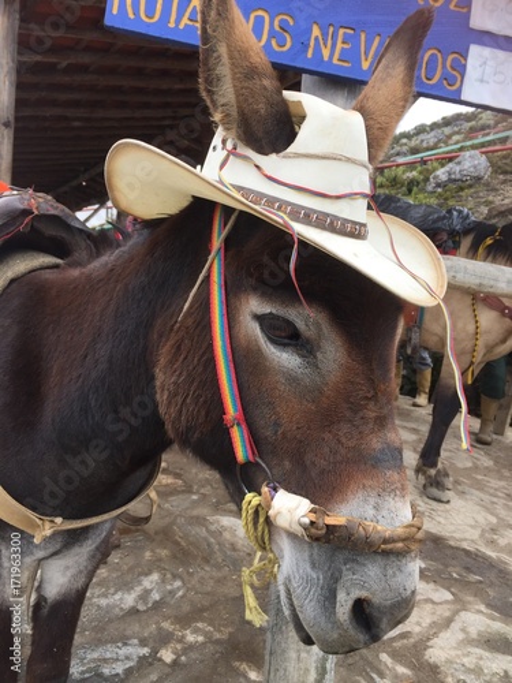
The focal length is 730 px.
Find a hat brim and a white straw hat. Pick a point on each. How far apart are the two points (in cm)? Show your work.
Hat brim: pixel (370, 257), depth: about 72.9 cm
White straw hat: pixel (291, 196), depth: about 74.0 cm
Difference in the image plane: about 10.1 cm
Depth difference = 74.0 - 72.9 = 1.1 cm
Straight-line distance = sqrt(difference in the image plane^2 + depth difference^2) = sqrt(10.1^2 + 1.1^2) = 10.2 cm
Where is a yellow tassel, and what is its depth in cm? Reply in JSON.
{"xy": [260, 564], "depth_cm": 79.5}
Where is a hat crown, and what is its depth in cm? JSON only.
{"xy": [305, 161], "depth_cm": 74.4}
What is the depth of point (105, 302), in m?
0.889
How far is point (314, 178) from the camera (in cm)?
74.5
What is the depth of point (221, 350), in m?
0.759
